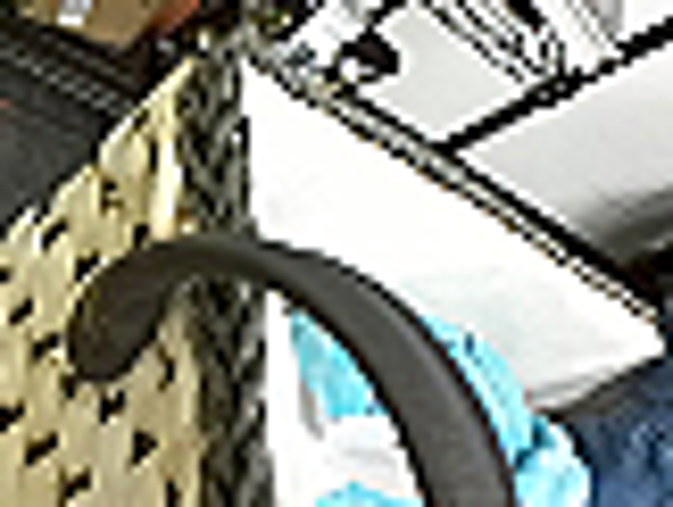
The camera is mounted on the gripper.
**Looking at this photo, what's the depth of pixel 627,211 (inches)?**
74.0 in

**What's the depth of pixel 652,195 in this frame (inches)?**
71.6 in

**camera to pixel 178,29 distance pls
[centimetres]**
89.0 cm

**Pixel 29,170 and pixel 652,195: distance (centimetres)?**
141.8 cm

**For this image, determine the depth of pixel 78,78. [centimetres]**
89.7 cm

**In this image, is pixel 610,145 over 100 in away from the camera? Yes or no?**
no

